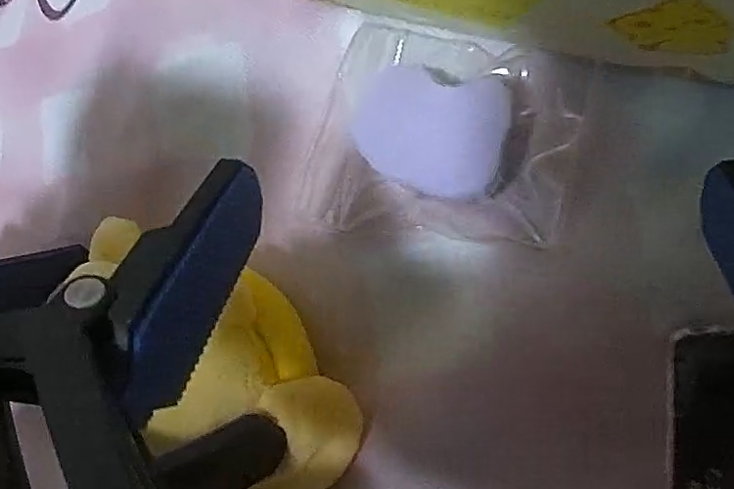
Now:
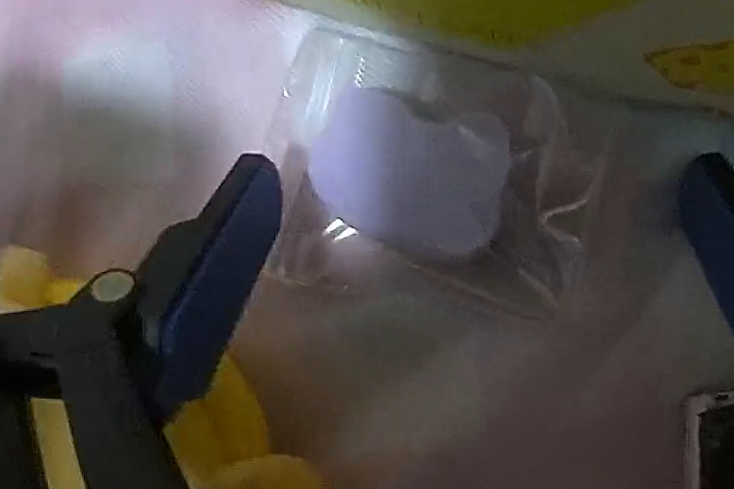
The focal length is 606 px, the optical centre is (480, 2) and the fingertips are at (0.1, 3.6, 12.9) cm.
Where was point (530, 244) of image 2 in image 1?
[525, 187]
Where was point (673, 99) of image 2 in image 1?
[647, 61]
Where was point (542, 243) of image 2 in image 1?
[536, 186]
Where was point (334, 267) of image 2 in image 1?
[371, 213]
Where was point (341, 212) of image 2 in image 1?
[378, 169]
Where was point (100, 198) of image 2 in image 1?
[185, 174]
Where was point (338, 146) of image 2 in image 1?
[378, 116]
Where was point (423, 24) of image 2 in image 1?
[440, 12]
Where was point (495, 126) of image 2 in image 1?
[500, 91]
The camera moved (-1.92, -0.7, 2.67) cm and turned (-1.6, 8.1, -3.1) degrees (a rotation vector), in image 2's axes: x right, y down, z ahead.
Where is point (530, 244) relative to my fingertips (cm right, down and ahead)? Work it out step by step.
In image 1: (525, 187)
Lens distortion: small
Without the rotation = (525, 187) rotated by (1.6, -8.1, 3.1) degrees = (430, 169)
Parallax in x = 430 - 530 = -100 px
Pixels from centre = 430 - 480 = -50 px
Depth = (focal length · move right - pixels from centre · move ahead) / parallax = (606 · (-1.92) - (-50) · 2.67) / (-100) = (-1163.52 - (-133.5)) / (-100) = -1030.02 / (-100) = 10.3 cm
Right of the camera ≈ 0.9 cm
Down from the camera ≈ 4.4 cm
Offset = (right, down, depth) - fingertips = (0.9, 4.4, 10.3) - (0.1, 3.6, 12.9) = (0.8, 0.8, -2.6) cm
Between the fingers? maybe
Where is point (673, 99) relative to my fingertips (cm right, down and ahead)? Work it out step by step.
In image 1: (647, 61)
Lens distortion: small
Without the rotation = (647, 61) rotated by (1.6, -8.1, 3.1) degrees = (555, 49)
Parallax in x = 555 - 673 = -118 px
Pixels from centre = 555 - 480 = 75 px
Depth = (focal length · move right - pixels from centre · move ahead) / parallax = (606 · (-1.92) - 75 · 2.67) / (-118) = (-1163.52 - 200.25) / (-118) = -1363.77 / (-118) = 11.6 cm
Right of the camera ≈ 3.8 cm
Down from the camera ≈ 1.9 cm
Offset = (right, down, depth) - fingertips = (3.8, 1.9, 11.6) - (0.1, 3.6, 12.9) = (3.7, -1.7, -1.3) cm
Between the fingers? no
